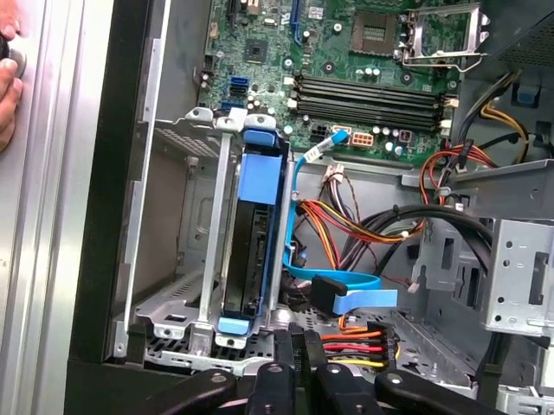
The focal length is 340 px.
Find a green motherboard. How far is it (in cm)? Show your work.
Location: (314, 54)
Edge pixels: (202, 82), (458, 82)
Span in the image = 458 - 202 = 256 px
Real span ≈ 24.2 cm
Depth = focal length × real span / span in the image = 340 × 24.2 / 256 = 32.1 cm
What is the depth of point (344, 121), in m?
0.32
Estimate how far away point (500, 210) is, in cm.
23.6
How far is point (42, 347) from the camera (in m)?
0.35
